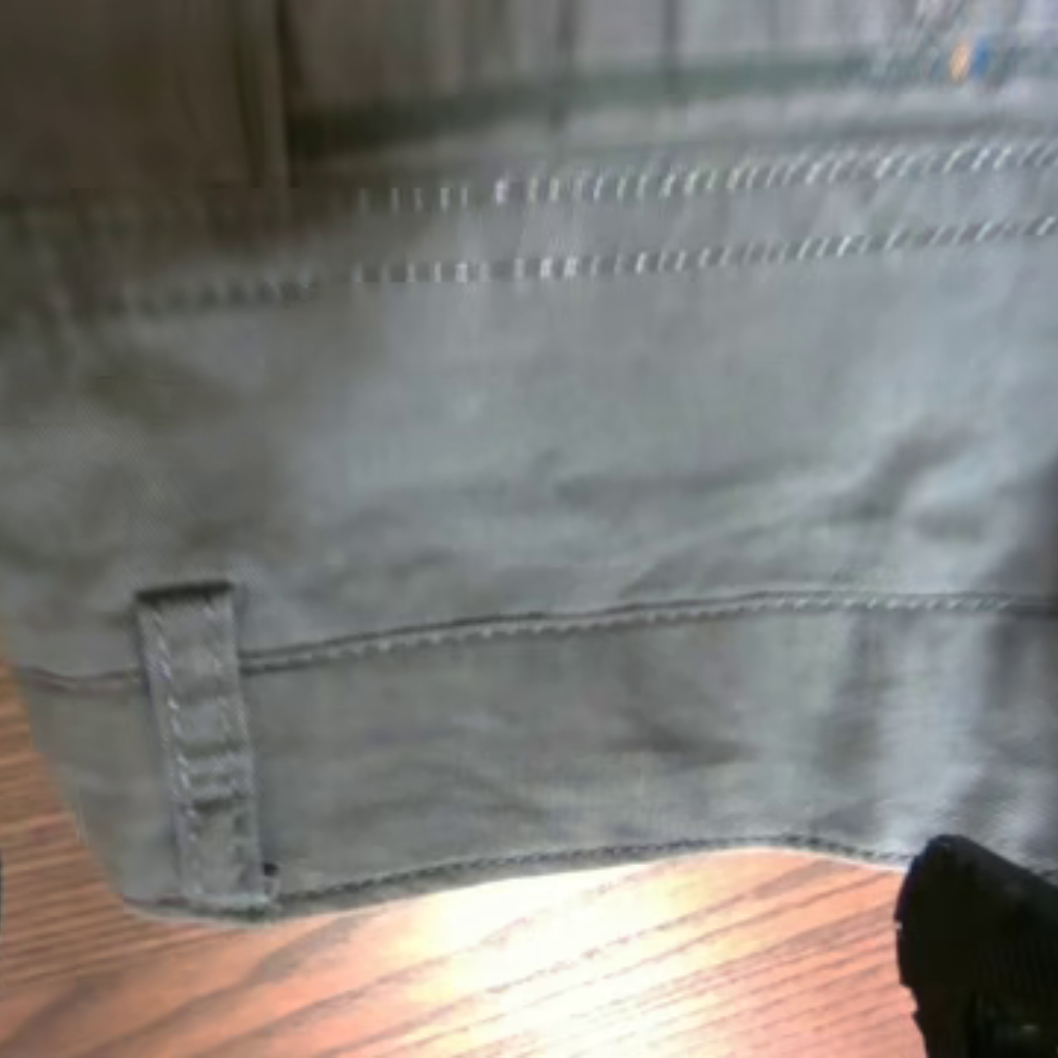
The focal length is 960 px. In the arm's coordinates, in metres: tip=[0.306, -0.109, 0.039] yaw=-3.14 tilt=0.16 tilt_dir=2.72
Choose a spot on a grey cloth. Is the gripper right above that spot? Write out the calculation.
Grey cloth: pixel (650, 421)
Where the gripper would land: (403, 605)
Gap right in the image ≈ 0.032 m
Gap up in the image ≈ 0.027 m
Image right, in the arm's axes = (cos(yaw), sin(yaw)) = (cos(-3.14), sin(-3.14)) = (-1.000, -0.002)
Image up, in the arm's axes = (-sin(yaw), cos(yaw)) = (0.002, -1.000)
Move = gap right × image right + gap up × image up = 0.032 × (-1.000, -0.002) + 0.027 × (0.002, -1.000) = (-0.032, -0.027) m
Goal = tip + move = (0.306, -0.109) + (-0.032, -0.027) = (0.274, -0.136) m
Length of the move = √((-0.032)² + (-0.027)²) = 0.042 m
Lined up (within 0.02 m)? 0.042 ≥ 0.02, so no
